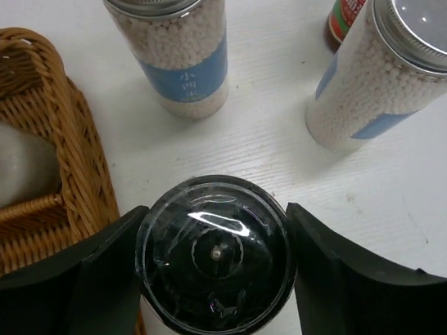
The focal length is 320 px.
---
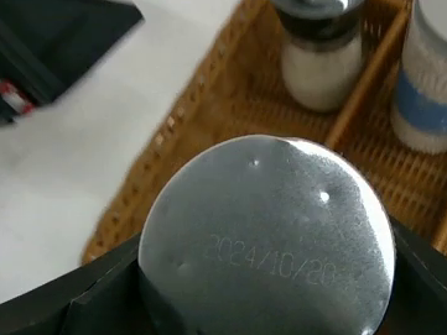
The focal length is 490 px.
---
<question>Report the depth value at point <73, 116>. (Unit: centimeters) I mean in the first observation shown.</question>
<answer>Maybe 21.0 cm.</answer>
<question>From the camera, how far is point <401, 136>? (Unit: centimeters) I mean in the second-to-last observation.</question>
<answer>Roughly 26.3 cm from the viewpoint.</answer>
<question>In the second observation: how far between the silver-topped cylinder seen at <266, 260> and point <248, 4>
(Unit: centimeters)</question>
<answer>Estimated: 27.5 cm.</answer>
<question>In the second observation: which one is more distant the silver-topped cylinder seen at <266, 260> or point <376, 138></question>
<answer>My answer is point <376, 138>.</answer>
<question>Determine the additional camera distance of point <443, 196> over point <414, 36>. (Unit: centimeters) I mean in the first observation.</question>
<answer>Estimated 13.3 cm.</answer>
